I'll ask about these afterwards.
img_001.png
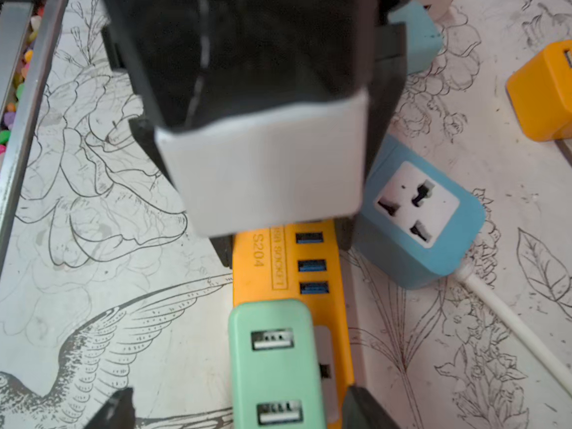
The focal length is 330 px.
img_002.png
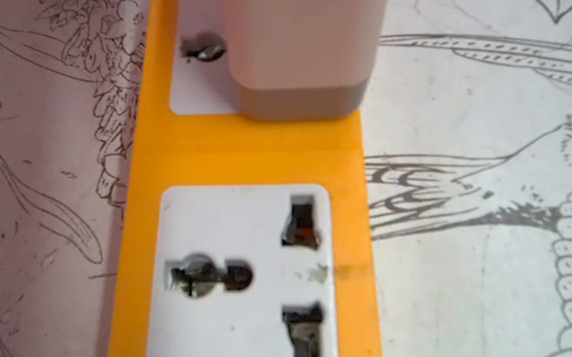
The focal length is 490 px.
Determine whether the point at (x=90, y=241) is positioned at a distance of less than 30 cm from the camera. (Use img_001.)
yes
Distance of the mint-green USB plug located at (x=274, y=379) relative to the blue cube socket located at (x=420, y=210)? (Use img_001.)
Around 11.6 cm, point to point.
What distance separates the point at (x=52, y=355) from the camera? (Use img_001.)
Approximately 15.1 cm.
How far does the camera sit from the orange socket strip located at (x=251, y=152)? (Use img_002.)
10.1 cm from the camera.
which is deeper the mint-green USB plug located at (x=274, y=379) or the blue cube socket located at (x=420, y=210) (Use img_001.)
The blue cube socket, I'd say.
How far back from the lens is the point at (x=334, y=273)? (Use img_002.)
I'd say 9.2 cm.
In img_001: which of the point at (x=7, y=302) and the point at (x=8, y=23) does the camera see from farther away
My answer is the point at (x=8, y=23).
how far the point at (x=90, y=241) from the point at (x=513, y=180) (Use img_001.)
~26.2 cm
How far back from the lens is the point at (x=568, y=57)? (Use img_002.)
The depth is 14.1 cm.
